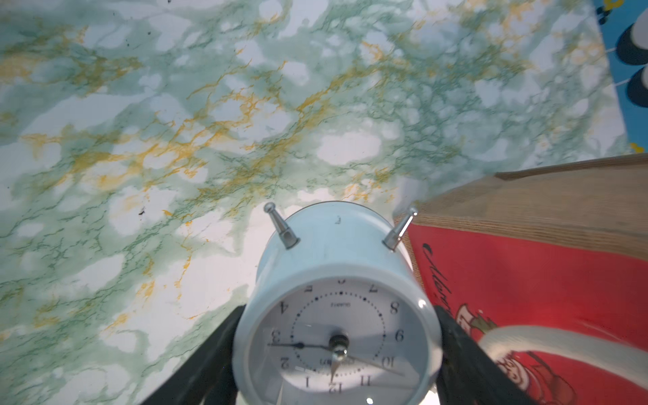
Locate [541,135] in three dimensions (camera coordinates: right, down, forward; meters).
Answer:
(0.348, -0.087, 0.381)

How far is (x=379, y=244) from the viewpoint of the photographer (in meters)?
0.095

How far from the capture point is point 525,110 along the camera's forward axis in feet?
1.228

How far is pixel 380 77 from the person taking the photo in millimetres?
303

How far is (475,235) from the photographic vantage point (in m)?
0.178

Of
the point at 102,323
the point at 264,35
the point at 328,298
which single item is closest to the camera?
the point at 328,298

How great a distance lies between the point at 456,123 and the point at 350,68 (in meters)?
0.173

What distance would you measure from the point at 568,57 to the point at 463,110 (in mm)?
264

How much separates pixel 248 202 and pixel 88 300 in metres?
0.160

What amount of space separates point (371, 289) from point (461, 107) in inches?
13.54

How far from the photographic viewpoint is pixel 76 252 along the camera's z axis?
207 mm

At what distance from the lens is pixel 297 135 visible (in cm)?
26.8

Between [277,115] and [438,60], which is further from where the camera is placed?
[438,60]

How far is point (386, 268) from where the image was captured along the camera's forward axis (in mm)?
80

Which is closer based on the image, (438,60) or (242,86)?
(242,86)

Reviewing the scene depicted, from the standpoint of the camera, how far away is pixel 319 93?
279mm

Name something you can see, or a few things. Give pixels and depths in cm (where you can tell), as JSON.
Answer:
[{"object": "white alarm clock", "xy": [333, 252], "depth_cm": 8.3}, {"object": "white handle", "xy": [547, 338]}]

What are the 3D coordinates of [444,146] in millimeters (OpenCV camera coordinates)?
(158, -59, 325)
